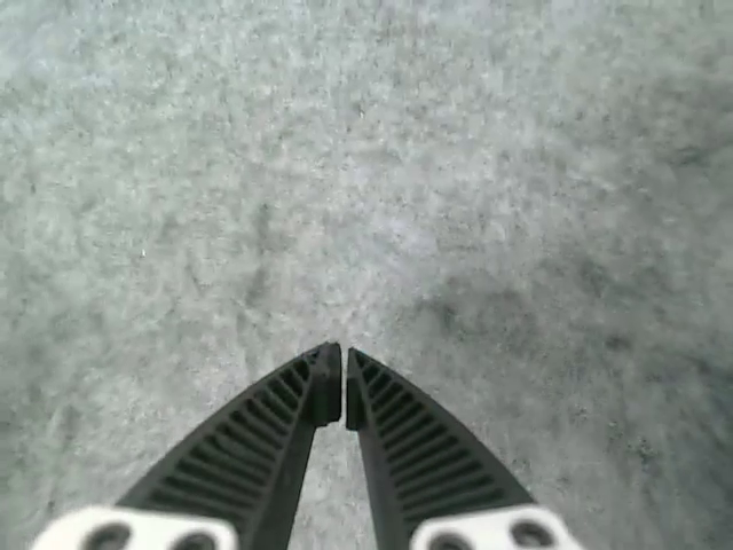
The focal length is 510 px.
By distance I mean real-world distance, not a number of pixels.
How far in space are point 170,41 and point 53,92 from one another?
5.4cm

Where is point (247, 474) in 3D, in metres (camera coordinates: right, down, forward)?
(-0.022, 0.034, 0.088)

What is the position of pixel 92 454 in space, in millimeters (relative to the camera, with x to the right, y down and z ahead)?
(-100, 62, 181)

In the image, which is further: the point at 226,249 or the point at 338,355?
the point at 226,249

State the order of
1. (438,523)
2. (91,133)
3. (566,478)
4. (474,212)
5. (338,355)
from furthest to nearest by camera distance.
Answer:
(91,133) > (474,212) > (566,478) > (338,355) > (438,523)

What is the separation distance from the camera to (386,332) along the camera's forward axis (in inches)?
6.85

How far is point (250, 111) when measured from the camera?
19.9 centimetres

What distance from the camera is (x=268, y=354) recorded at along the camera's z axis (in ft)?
0.586

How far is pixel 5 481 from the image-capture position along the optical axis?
0.184 meters

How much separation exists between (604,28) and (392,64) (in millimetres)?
76

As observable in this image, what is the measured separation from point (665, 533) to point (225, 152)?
0.631 feet

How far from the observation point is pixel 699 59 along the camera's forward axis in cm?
17.6

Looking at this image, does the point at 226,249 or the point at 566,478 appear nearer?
the point at 566,478

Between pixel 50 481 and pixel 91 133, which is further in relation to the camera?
pixel 91 133

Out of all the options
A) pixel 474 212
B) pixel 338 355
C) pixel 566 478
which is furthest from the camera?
pixel 474 212

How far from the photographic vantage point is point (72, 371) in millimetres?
188

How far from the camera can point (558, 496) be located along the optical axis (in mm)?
156

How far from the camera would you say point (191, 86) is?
8.05 inches

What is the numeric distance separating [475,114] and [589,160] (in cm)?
4.2

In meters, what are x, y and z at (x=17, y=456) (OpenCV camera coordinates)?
(-0.130, 0.065, 0.185)

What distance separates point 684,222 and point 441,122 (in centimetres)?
8.7

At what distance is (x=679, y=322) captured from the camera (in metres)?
0.161

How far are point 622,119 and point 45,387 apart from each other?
0.739ft
